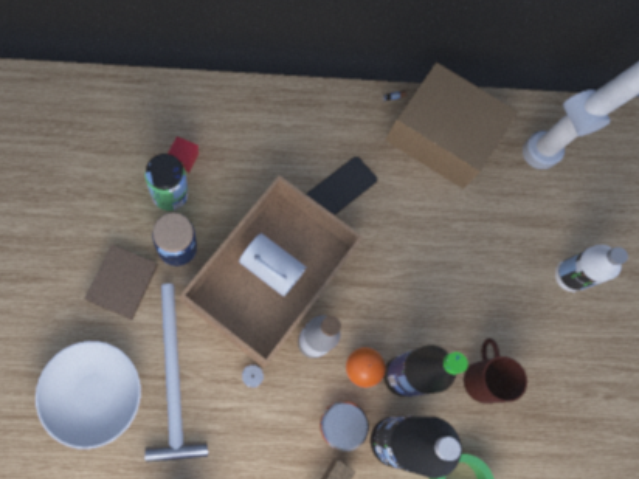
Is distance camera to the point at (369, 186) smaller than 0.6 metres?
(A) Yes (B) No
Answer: B
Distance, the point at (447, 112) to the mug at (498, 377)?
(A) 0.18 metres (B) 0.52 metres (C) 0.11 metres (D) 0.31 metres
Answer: B
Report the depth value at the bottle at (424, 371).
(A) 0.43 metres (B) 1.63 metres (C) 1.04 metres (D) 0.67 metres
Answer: C
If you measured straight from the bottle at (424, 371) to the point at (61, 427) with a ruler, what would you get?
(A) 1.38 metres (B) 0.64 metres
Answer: B
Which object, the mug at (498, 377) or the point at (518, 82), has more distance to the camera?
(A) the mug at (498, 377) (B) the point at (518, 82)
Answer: B
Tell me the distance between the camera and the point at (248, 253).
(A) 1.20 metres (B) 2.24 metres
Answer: A
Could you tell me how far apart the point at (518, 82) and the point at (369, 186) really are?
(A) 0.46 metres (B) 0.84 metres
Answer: A
